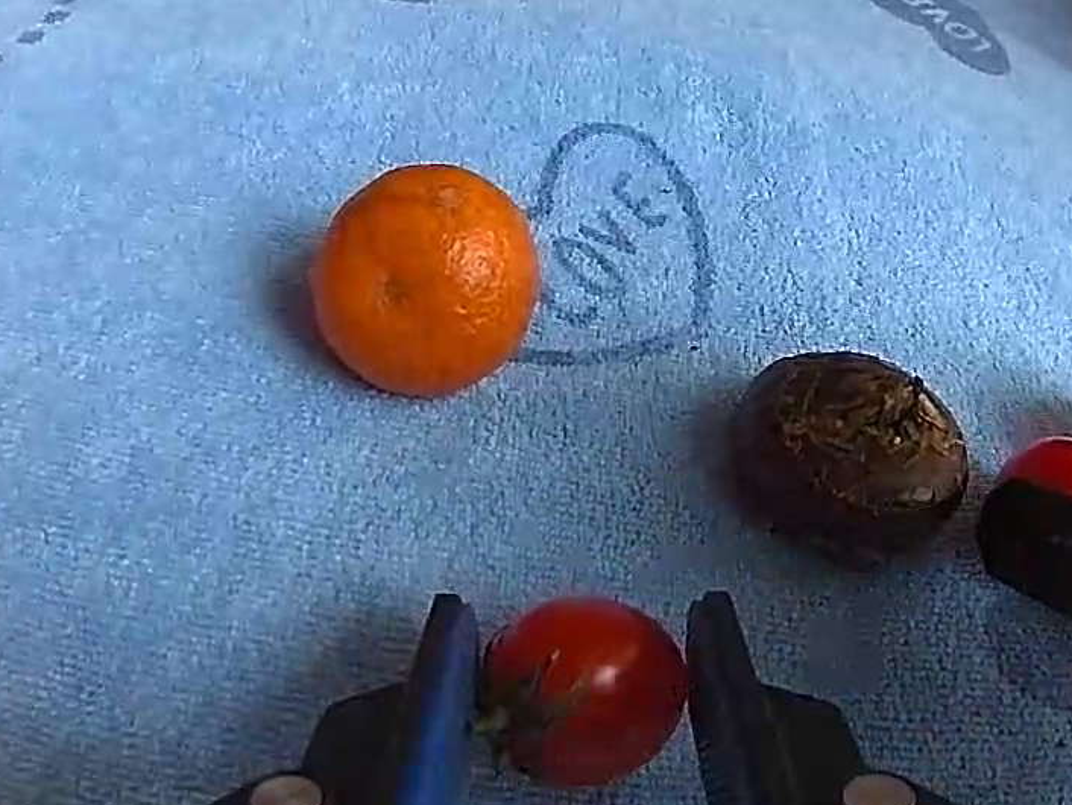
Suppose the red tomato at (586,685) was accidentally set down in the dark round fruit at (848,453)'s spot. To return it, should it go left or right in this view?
Left.

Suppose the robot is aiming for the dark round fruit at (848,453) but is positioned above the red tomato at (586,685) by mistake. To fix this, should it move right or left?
Right.

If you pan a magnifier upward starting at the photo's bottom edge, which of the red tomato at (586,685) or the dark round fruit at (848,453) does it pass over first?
The red tomato.

